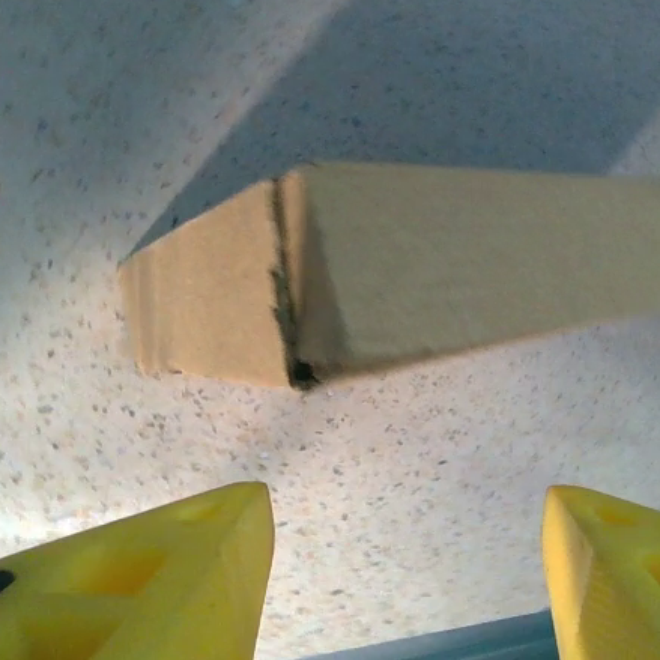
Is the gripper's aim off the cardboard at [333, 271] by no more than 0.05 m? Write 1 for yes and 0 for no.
1
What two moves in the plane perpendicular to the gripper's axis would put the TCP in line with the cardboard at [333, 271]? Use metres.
0.013 to the left and 0.031 up
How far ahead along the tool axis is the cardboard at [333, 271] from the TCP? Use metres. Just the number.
0.027
